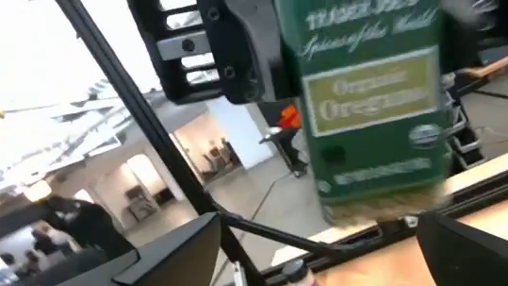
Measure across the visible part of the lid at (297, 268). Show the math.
Real size ~ 4.2 cm
Opposite edges: (286, 276), (305, 264)
Size in the image = sqrt((305 - 286)**2 + (276 - 264)**2) = 22 px
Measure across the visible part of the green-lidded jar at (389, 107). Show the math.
Real size ~ 3.9 cm
Opposite edges: (301, 113), (444, 104)
Size in the image = sqrt((444 - 301)**2 + (113 - 104)**2) = 143 px
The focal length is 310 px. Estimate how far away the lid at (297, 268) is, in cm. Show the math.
Distance = focal length * real size / size in the image = 310 * 4.2 / 22 = 59.2 cm
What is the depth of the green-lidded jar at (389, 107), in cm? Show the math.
Distance = focal length * real size / size in the image = 310 * 3.9 / 143 = 8.5 cm
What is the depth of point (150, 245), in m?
0.076
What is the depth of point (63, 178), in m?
4.411
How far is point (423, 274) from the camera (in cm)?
53.7
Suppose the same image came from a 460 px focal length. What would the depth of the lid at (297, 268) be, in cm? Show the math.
Distance = focal length * real size / size in the image = 460 * 4.2 / 22 = 87.8 cm
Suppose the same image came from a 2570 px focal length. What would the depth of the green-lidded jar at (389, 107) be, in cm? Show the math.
Distance = focal length * real size / size in the image = 2570 * 3.9 / 143 = 70.1 cm
